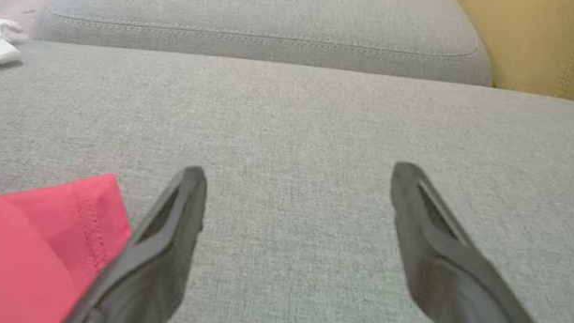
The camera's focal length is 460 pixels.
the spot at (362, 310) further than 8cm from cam Yes.
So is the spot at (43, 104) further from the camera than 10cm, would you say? Yes.
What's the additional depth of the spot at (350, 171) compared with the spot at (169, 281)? 16.2cm.
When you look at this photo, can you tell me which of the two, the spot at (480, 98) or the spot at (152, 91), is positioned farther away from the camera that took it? The spot at (480, 98).
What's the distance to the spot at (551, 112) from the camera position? 35.7cm.
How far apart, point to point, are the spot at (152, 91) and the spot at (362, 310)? 19.4cm.
